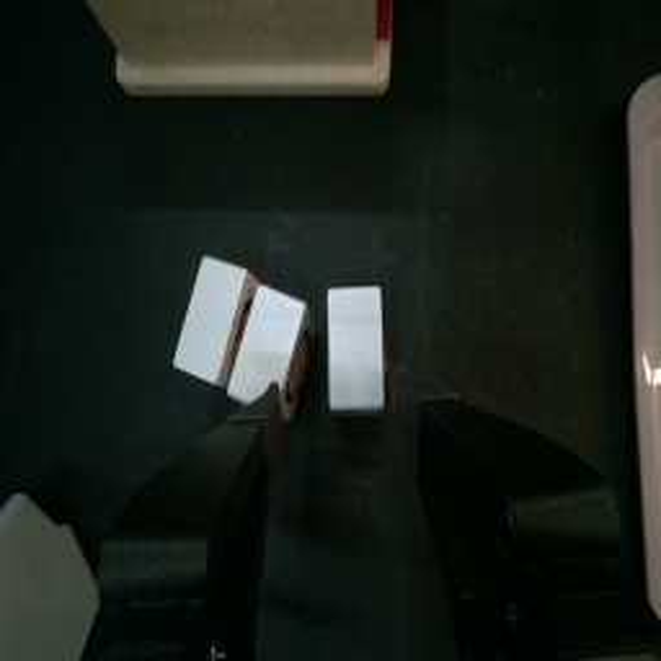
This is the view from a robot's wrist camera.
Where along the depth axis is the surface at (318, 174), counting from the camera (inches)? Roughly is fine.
7 in
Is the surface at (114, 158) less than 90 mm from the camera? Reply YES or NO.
NO
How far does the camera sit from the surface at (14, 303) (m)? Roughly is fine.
0.20 m
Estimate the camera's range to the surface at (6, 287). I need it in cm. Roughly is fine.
20 cm
